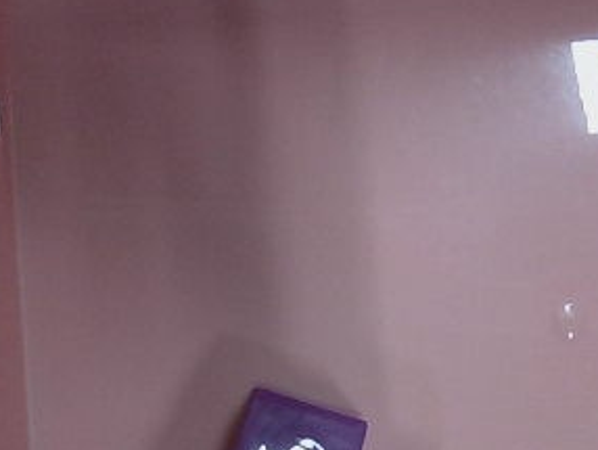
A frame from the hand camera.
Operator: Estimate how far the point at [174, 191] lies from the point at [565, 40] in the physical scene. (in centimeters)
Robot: About 11.9 cm
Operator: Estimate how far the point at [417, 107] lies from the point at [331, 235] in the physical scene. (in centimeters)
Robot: About 4.4 cm
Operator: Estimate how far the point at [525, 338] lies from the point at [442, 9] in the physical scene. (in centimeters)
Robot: About 9.6 cm
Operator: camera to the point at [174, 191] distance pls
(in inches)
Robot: About 10.9 in
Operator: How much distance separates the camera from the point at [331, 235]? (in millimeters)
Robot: About 275 mm
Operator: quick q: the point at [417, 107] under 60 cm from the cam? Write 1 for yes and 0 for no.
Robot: 1
